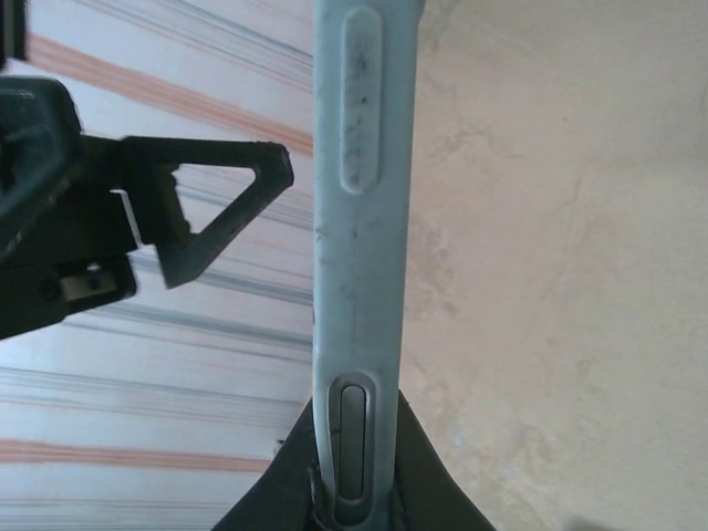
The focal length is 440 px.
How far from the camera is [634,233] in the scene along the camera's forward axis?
23.4 cm

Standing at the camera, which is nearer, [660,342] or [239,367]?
[660,342]

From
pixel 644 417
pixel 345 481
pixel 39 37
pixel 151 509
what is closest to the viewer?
pixel 345 481

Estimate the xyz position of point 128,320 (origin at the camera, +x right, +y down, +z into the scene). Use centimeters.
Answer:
(-31.4, 8.1, 61.3)

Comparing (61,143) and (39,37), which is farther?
(39,37)

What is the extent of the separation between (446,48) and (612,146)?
0.944ft

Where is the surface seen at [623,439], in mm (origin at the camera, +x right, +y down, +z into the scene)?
(136, 88, 215)

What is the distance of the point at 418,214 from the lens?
458 millimetres

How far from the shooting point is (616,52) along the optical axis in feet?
0.892

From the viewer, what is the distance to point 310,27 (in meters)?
0.608

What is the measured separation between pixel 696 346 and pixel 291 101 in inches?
22.03

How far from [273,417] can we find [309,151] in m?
0.432

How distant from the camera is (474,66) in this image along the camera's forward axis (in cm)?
42.2

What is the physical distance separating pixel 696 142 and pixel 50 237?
0.290 metres

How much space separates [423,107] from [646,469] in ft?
1.355

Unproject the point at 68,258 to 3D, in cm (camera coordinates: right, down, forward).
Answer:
(-10.5, -0.2, 16.0)

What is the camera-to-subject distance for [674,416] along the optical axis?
0.647ft

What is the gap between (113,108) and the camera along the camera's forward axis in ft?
1.815

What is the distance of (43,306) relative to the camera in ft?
0.483

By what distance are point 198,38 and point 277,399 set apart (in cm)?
54.5

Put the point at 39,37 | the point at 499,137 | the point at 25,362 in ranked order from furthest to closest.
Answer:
the point at 25,362 → the point at 39,37 → the point at 499,137

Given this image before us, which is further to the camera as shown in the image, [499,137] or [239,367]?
[239,367]

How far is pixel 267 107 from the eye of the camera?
2.012 feet
